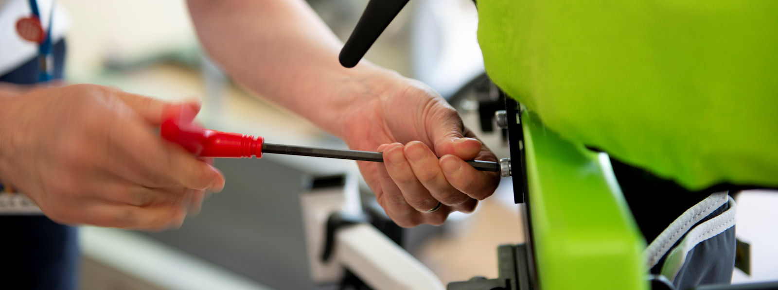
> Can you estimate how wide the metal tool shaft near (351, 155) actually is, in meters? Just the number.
0.007
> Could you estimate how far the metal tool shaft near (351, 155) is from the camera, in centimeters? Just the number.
49.1
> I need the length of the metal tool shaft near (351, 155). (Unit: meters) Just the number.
0.160
